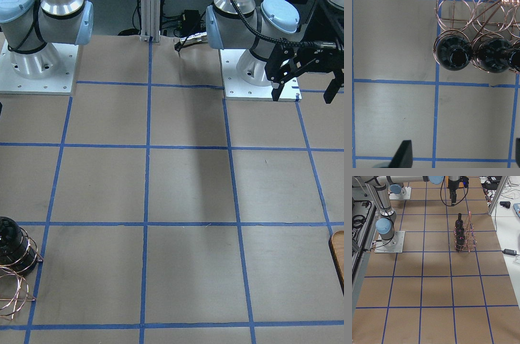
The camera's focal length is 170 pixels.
* **required end effector move to reach the wine located at (458, 55):** left 0.000 meters, up 0.085 meters and forward 0.085 meters
